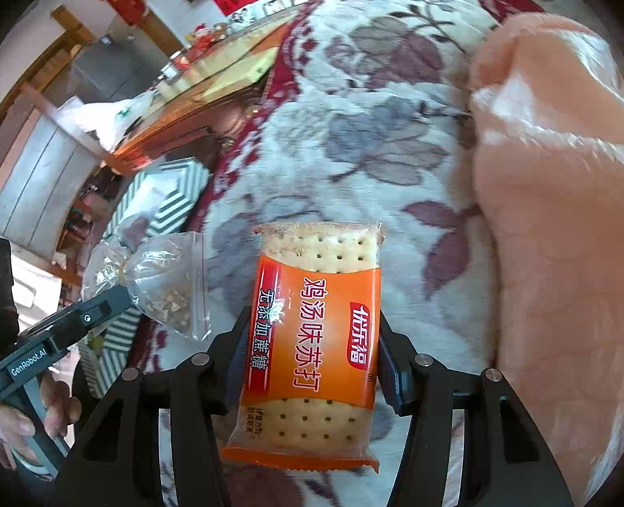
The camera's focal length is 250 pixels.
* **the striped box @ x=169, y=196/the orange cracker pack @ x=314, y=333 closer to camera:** orange cracker pack
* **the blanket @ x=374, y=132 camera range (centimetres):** 22.0
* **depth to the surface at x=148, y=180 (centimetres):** 37.2
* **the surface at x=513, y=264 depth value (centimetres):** 12.0
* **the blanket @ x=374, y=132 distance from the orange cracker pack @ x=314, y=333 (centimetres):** 20.7
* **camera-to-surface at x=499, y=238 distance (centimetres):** 13.3
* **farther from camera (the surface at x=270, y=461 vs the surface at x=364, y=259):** surface at x=364, y=259
